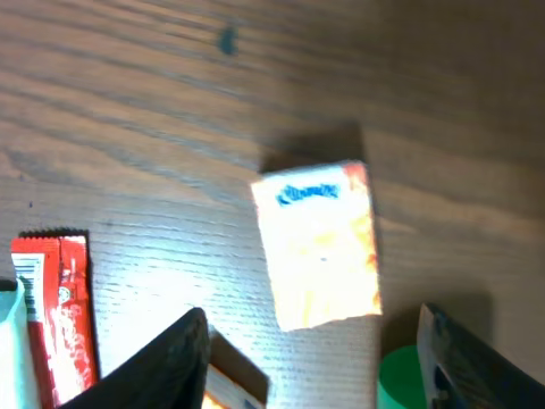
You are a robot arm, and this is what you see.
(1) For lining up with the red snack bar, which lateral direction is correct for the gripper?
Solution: left
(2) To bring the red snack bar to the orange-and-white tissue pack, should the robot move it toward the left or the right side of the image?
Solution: right
